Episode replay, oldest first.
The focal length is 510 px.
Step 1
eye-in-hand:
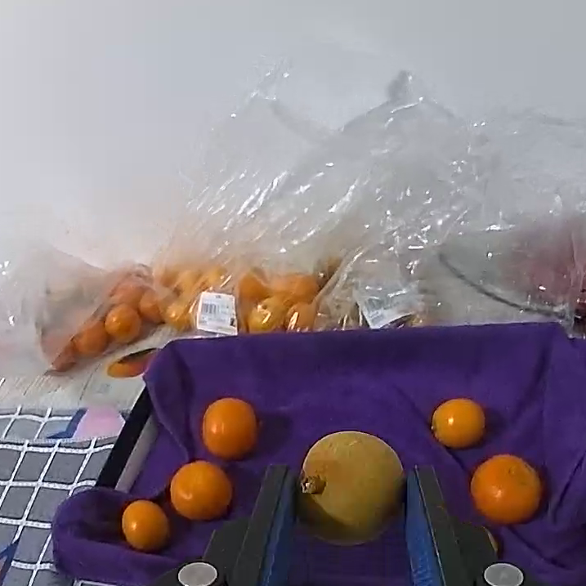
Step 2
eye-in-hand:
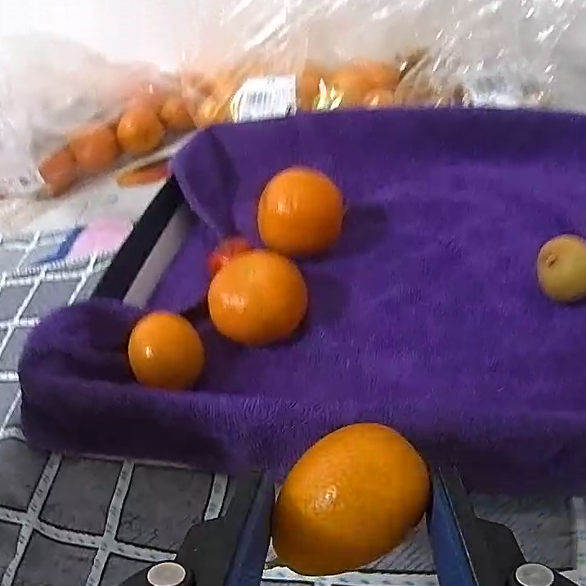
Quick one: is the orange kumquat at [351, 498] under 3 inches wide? Yes.
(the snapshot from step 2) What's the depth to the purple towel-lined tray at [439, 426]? 5.6 inches.
